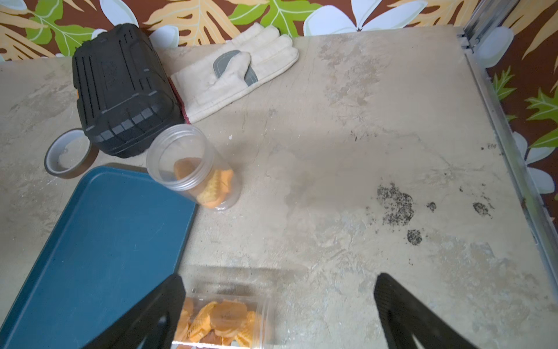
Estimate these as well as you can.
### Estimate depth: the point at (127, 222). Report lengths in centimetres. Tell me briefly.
That's 30.6 cm.

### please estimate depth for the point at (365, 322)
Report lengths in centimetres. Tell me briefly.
23.2 cm from the camera.

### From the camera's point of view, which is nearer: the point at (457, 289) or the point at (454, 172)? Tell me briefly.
I'd say the point at (457, 289).

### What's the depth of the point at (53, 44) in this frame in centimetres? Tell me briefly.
It's 47.9 cm away.

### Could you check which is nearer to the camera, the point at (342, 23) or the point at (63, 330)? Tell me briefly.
The closer one is the point at (63, 330).

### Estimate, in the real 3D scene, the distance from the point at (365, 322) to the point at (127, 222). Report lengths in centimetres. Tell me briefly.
About 35.9 cm, straight-line.

